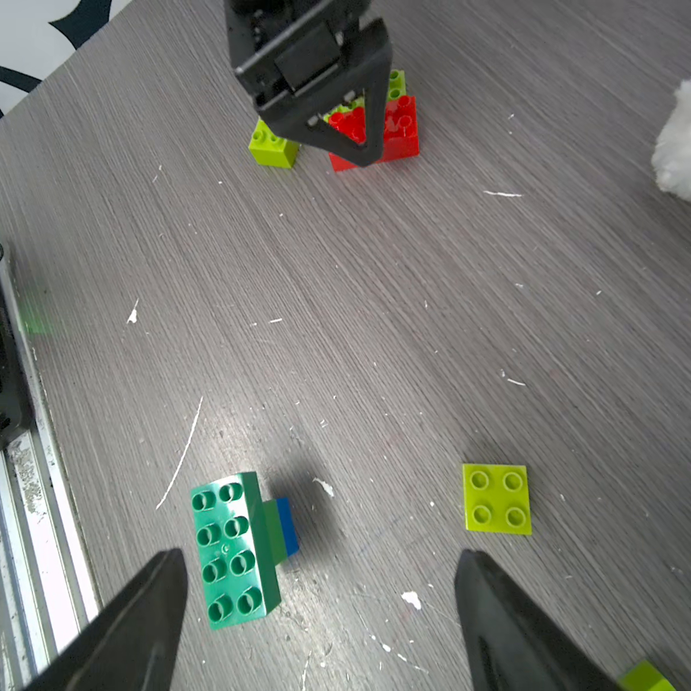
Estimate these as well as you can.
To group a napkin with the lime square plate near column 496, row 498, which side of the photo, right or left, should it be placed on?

right

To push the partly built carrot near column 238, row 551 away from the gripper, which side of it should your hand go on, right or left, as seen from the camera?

right

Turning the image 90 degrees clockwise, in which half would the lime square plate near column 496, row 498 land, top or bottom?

bottom

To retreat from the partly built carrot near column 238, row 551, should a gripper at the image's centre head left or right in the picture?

right

